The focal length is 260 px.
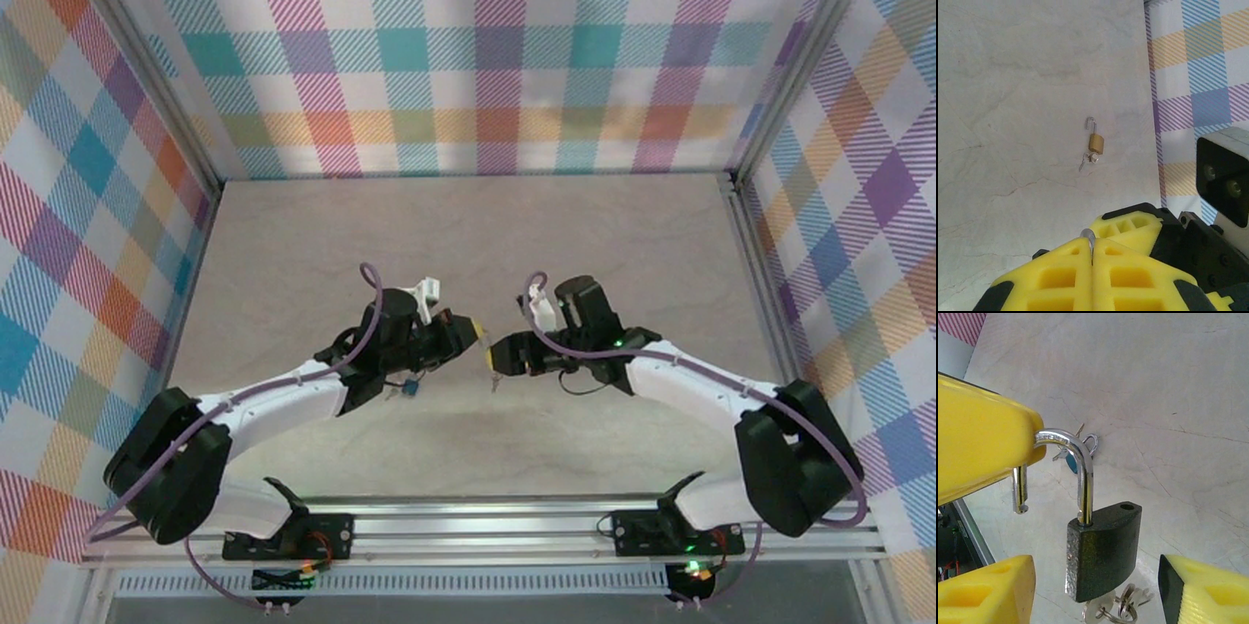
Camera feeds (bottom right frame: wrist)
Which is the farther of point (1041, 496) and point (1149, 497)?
point (1041, 496)

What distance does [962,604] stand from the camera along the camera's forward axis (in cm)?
7.1

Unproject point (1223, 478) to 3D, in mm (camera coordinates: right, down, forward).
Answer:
(88, 7, 180)

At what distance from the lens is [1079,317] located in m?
0.322

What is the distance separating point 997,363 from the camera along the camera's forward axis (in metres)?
0.463

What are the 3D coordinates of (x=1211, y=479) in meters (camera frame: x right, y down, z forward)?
(0.083, 0.008, 0.184)

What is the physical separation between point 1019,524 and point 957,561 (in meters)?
0.160

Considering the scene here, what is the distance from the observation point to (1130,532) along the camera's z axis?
3.74 inches

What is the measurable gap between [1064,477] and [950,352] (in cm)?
48.2

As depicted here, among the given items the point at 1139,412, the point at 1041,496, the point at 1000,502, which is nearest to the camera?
the point at 1139,412

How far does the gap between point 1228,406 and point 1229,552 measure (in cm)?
9.9

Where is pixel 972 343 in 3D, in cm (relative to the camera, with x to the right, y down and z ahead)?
(-27.4, -28.3, 59.4)

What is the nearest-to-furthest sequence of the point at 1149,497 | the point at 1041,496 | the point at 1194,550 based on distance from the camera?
the point at 1194,550 < the point at 1149,497 < the point at 1041,496

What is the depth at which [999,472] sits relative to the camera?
78mm

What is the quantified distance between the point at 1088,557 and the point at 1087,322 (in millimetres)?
301

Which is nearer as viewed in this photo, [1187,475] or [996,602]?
[996,602]

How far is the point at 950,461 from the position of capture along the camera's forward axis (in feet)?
0.227

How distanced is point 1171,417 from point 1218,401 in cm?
3.7

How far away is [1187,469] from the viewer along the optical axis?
198 millimetres

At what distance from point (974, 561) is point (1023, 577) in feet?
1.156

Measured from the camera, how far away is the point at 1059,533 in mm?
279

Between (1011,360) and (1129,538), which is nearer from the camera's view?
(1129,538)

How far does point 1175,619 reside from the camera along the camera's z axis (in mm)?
76
